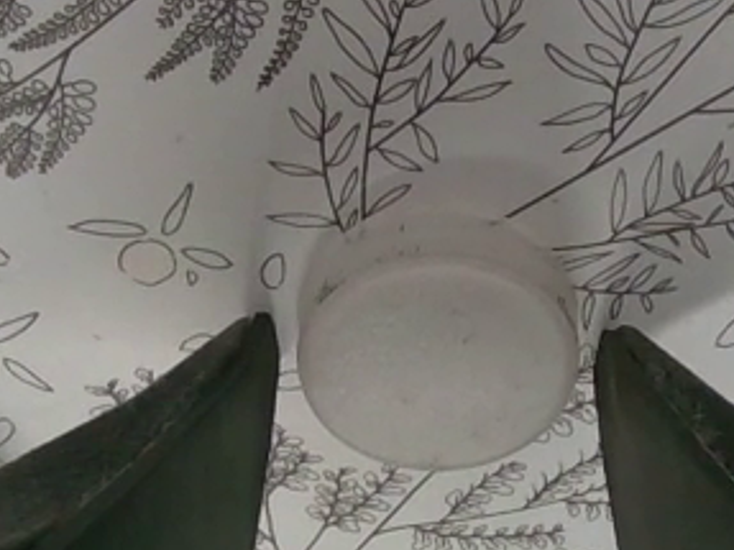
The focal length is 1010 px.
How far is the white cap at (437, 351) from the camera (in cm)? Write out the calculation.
Actual size ≈ 4.0 cm
Edge pixels: (431, 190), (442, 469)
Apparent size = sqrt((442 - 431)^2 + (469 - 190)^2) = 279 px
Depth = focal length * actual size / apparent size = 1010 * 4.0 / 279 = 14.5 cm
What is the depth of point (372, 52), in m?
0.125
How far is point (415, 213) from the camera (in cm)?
13.9
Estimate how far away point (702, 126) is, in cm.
13.2
